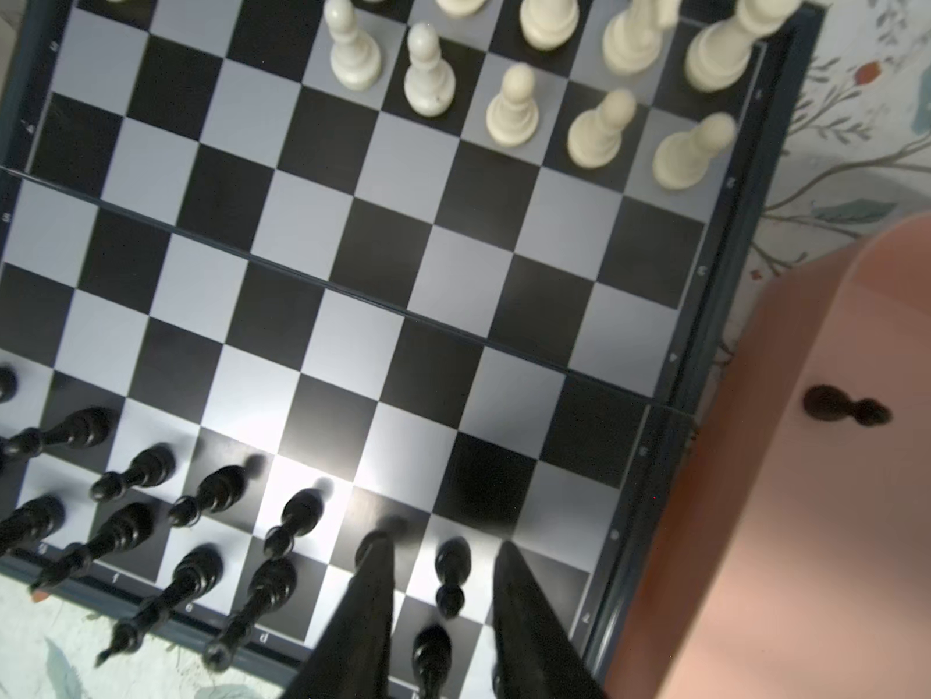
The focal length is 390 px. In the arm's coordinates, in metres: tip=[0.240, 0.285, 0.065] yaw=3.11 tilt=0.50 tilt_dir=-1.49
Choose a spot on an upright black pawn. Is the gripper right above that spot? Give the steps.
Upright black pawn: at (450, 581)
Spot straight below the gripper: (447, 508)
Offset right in the image ~ 0.001 m
Offset up in the image ~ -0.015 m
Image right, in the arm's axes = (cos(yaw), sin(yaw)) = (cos(3.11), sin(3.11)) = (-1.000, 0.032)
Image up, in the arm's axes = (-sin(yaw), cos(yaw)) = (-0.032, -1.000)
Move = offset right * image right + offset up * image up = 0.001 * (-1.000, 0.032) + (-0.015) * (-0.032, -1.000) = (-0.001, 0.015) m
Target = tip + move = (0.240, 0.285) + (-0.001, 0.015) = (0.239, 0.300) m
Length of the move = sqrt((-0.001)**2 + 0.015**2) = 0.015 m
Lined up (within 0.02 m)? 0.015 < 0.02, so yes
